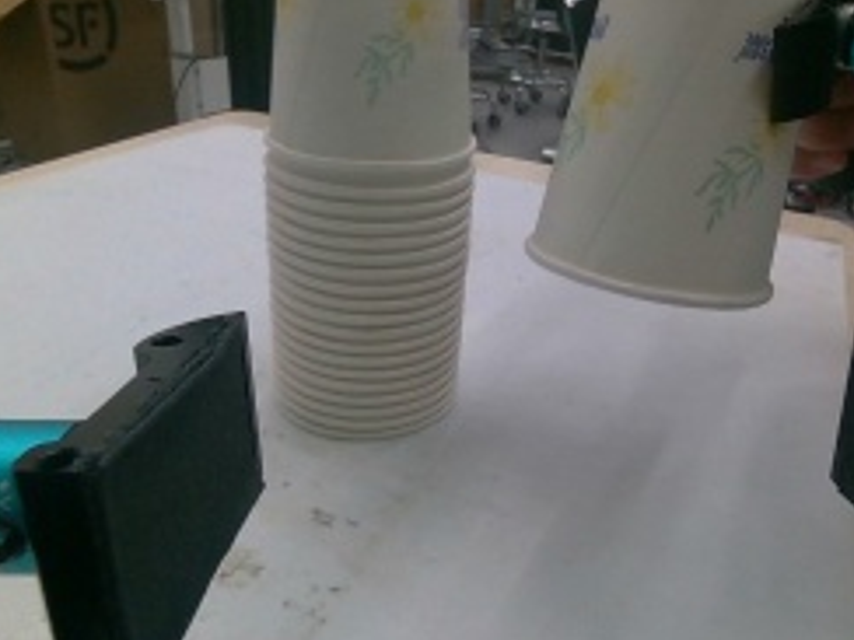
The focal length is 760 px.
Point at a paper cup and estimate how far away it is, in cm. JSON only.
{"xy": [663, 204], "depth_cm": 18.2}
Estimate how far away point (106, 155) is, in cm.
55.1
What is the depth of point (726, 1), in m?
0.169
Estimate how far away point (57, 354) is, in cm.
31.4
